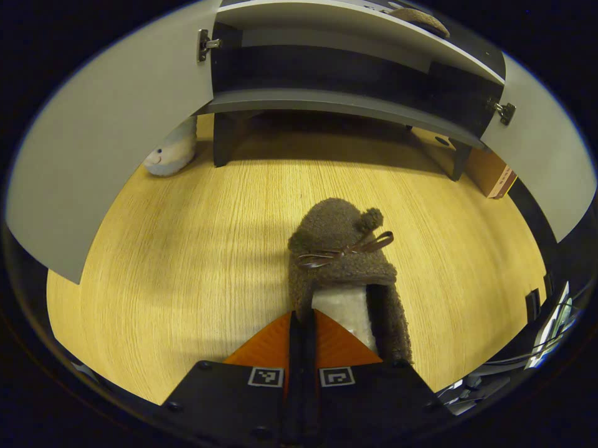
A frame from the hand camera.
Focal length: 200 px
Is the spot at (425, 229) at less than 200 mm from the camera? No.
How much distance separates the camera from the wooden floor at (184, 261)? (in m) Approx. 0.194 m.
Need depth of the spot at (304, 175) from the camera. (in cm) Approx. 29.3 cm.
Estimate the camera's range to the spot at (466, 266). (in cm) Approx. 21.4 cm.
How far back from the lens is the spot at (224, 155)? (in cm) Approx. 28.4 cm.
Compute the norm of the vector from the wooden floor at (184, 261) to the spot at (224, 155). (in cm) Approx. 19.3 cm.
